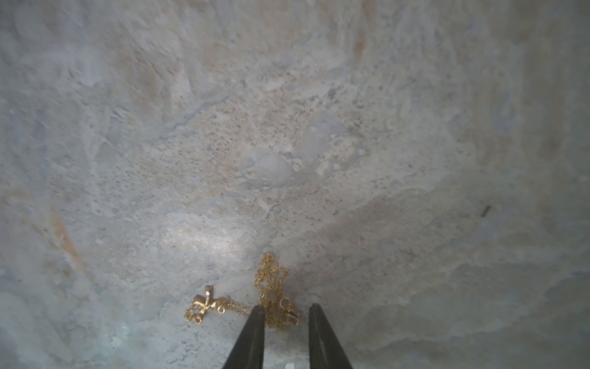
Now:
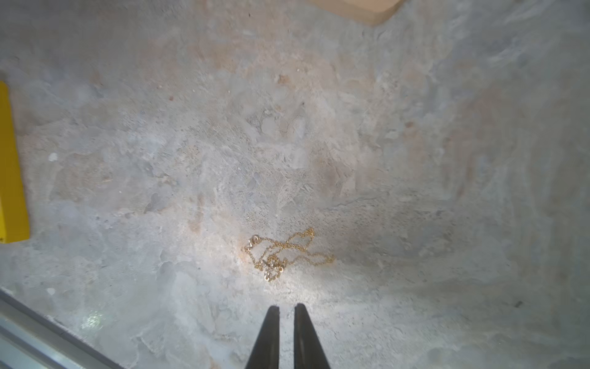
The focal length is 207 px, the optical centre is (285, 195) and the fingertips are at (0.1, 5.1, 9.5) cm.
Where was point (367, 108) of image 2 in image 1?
out of view
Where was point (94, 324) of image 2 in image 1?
out of view
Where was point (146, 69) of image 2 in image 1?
out of view
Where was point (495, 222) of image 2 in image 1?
[427, 83]
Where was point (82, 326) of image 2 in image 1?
out of view
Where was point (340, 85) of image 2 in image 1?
out of view
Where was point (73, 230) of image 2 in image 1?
out of view
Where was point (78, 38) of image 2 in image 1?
out of view
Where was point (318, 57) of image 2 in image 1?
out of view
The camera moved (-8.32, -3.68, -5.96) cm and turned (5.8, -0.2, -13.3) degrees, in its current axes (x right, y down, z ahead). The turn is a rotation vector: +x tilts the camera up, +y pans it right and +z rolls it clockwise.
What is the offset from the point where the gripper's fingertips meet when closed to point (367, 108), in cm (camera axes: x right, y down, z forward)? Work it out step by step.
In image 1: out of view, so can't triangulate
Estimated depth ≈ 15.1 cm
Right of the camera ≈ 6.0 cm
Down from the camera ≈ -5.9 cm
Offset = (right, down, depth) - fingertips = (6.0, -5.9, 15.1) - (0.1, 5.1, 9.5) = (5.9, -11.0, 5.6) cm
Between the fingers? no
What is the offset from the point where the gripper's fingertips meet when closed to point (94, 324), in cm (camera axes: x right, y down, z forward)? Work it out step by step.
In image 1: out of view, so can't triangulate
Estimated depth ≈ 18.5 cm
Right of the camera ≈ -17.2 cm
Down from the camera ≈ 10.8 cm
Offset = (right, down, depth) - fingertips = (-17.2, 10.8, 18.5) - (0.1, 5.1, 9.5) = (-17.3, 5.7, 9.0) cm
Between the fingers? no
